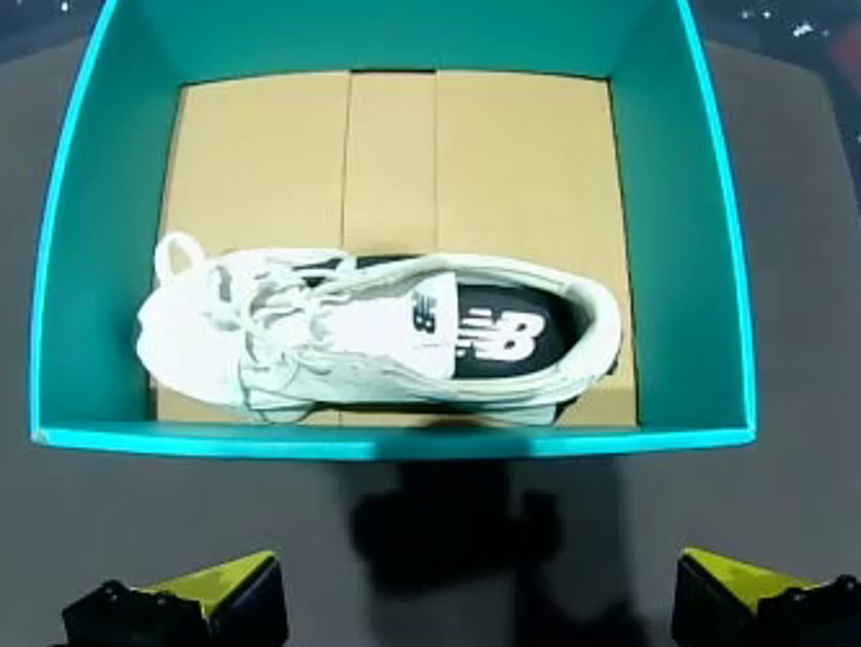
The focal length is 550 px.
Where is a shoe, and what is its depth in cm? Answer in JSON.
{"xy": [265, 332], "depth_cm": 26.7}
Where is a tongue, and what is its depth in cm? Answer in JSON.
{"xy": [407, 327], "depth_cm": 27.0}
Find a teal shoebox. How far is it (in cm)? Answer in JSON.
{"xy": [321, 3], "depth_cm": 30.1}
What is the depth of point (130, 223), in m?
0.306
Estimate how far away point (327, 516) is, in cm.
35.5
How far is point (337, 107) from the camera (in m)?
0.375
